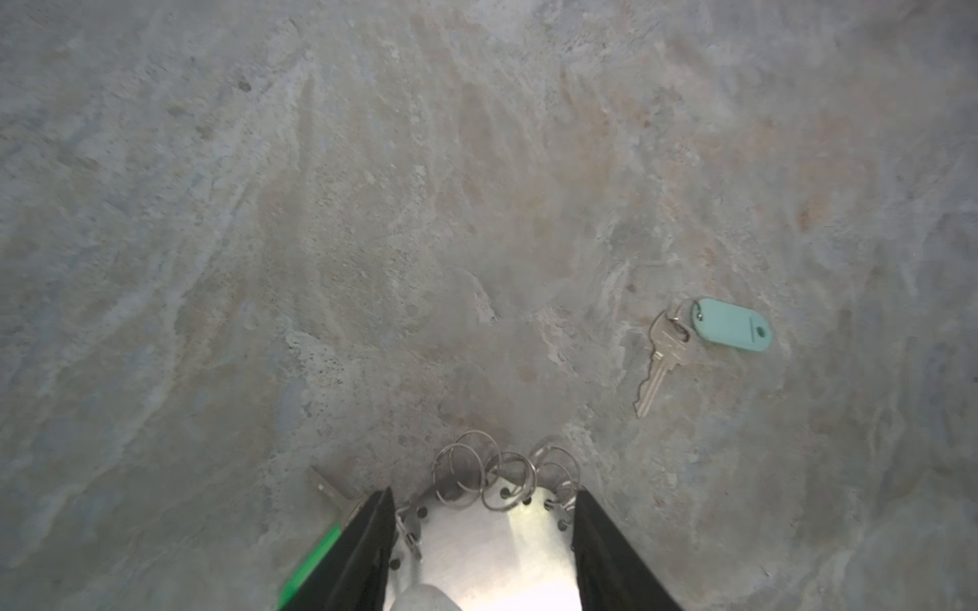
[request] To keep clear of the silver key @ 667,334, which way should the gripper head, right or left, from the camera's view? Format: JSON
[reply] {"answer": "left"}
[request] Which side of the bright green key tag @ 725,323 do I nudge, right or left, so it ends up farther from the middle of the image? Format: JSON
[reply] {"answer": "left"}
